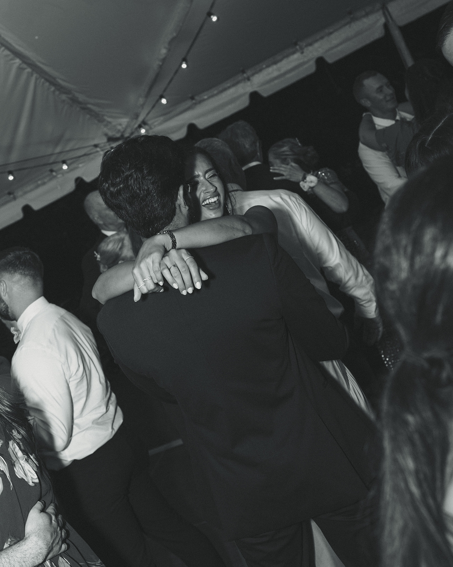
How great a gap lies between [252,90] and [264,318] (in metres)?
3.60

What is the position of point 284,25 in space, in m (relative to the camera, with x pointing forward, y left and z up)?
(4.06, -0.43, 1.90)

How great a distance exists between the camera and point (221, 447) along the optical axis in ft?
4.60

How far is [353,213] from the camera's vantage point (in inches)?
115

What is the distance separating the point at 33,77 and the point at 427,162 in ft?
9.50

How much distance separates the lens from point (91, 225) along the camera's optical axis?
6.35 m

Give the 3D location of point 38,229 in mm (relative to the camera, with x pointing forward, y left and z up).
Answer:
(6238, 2132, 616)

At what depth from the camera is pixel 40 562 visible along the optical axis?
140cm

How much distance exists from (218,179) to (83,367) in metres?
0.97

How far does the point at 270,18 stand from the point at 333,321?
124 inches

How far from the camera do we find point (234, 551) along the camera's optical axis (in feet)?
9.03

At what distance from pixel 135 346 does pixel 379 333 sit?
3.97 feet

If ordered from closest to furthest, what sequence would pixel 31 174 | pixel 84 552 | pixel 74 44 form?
pixel 84 552, pixel 74 44, pixel 31 174

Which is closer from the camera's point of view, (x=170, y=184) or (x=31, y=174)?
(x=170, y=184)

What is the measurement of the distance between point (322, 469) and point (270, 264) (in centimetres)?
54

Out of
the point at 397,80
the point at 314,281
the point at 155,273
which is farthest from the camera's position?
the point at 397,80

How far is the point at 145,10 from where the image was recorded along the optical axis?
3227 millimetres

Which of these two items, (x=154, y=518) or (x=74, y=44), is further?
(x=74, y=44)

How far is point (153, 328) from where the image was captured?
1373 mm

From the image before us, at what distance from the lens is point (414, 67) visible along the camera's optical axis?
271 centimetres

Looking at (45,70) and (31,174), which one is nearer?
(45,70)

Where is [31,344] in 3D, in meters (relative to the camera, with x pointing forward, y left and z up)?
(2.20, 0.78, -0.24)

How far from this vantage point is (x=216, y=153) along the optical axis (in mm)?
2420
